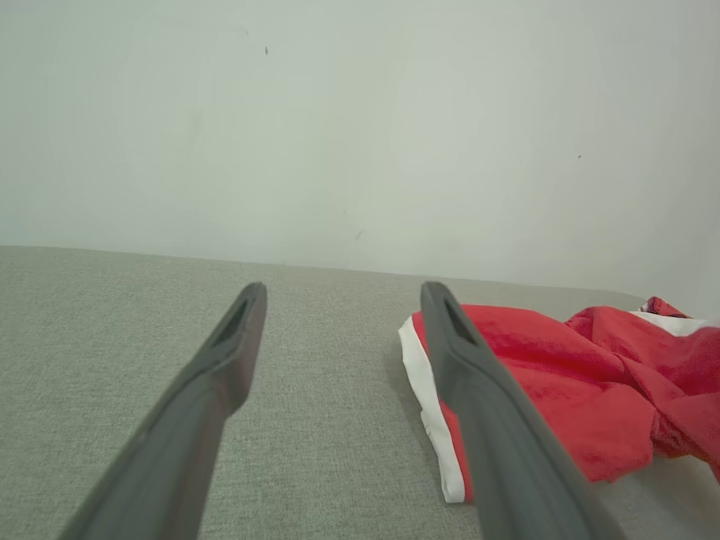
From where the picture was taken, the point at (380, 461) is about 9.1 inches away.
From the viewpoint of this photo, the garment at pixel (585, 387) is 10.9 inches away.
Of the point at (295, 169) and the point at (349, 484), the one in front from the camera's view is the point at (349, 484).
